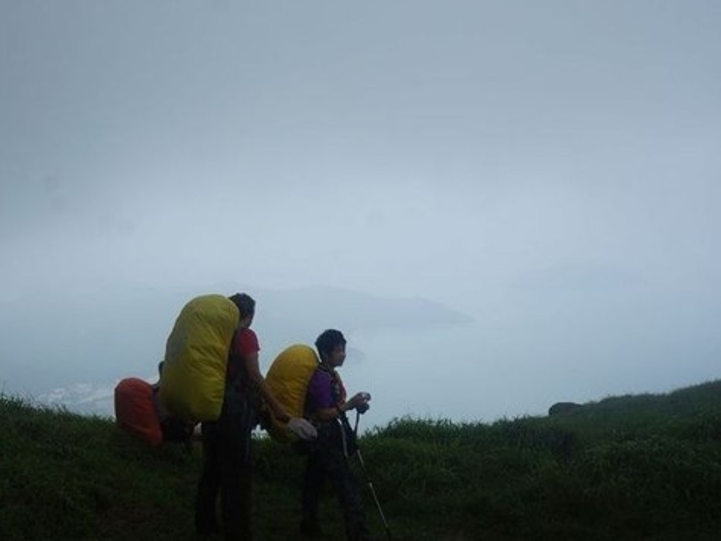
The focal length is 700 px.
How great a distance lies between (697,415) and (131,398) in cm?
1386

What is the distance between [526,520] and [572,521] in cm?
56

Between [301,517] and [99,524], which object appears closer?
[99,524]

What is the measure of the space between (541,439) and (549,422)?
3.37 m

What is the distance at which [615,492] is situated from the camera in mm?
9785

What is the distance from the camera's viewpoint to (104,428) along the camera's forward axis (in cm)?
1089

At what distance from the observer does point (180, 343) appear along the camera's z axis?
6.63 meters

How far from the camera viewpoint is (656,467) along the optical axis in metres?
10.6

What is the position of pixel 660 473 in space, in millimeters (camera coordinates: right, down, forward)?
(4239, 2888, 10333)

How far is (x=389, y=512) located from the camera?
382 inches

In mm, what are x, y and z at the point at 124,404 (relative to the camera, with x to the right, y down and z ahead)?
(-3658, 2083, 10546)

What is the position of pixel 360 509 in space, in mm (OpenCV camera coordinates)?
(-10, 2564, 7501)

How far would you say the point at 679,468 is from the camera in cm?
1038

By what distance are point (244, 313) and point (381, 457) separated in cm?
552

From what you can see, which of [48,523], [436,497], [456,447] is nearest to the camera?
[48,523]

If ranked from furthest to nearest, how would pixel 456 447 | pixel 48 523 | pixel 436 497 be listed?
pixel 456 447 → pixel 436 497 → pixel 48 523

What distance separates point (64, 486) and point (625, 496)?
7.22 meters

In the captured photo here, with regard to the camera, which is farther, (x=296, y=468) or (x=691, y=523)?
(x=296, y=468)

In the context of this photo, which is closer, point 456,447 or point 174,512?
point 174,512

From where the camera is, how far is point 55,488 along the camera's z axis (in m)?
7.44

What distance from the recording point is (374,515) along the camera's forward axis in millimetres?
9374

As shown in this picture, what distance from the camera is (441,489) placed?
34.8 ft

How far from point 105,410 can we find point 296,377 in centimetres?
798
